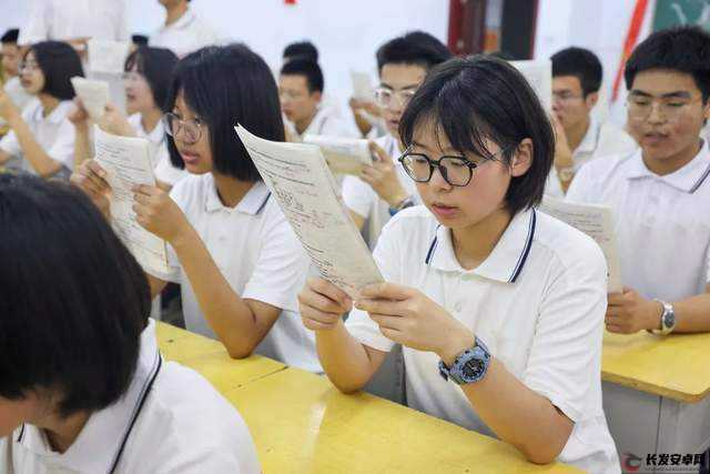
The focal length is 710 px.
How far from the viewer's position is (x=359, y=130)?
15.8 ft

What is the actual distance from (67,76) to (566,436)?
11.6ft

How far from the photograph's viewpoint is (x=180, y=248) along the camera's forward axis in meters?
1.50

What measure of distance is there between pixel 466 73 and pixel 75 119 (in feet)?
7.96

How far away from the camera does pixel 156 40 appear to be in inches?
171

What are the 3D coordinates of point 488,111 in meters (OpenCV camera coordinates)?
(0.22, -0.20, 1.15)

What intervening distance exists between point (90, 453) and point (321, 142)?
1.42 m

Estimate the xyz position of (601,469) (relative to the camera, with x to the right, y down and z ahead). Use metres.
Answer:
(0.43, 0.41, 1.24)

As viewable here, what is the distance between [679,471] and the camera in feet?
5.10

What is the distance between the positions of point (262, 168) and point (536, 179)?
51 cm

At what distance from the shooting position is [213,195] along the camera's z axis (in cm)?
188

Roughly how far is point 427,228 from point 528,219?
0.21 meters

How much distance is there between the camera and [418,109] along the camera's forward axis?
3.89 feet

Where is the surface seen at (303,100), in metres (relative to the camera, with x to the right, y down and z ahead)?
(-0.28, -0.74, 3.83)

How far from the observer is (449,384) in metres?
1.35

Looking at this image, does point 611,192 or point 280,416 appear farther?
point 611,192

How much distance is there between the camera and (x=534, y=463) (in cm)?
113

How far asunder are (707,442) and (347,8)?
18.5ft

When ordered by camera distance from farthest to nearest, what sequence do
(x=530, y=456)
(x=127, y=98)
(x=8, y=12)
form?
(x=8, y=12) > (x=127, y=98) > (x=530, y=456)

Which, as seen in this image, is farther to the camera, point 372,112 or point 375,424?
point 372,112

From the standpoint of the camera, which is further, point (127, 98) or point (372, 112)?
point (372, 112)

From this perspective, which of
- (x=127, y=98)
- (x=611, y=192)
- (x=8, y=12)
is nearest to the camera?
(x=611, y=192)

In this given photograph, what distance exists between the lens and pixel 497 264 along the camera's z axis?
126cm
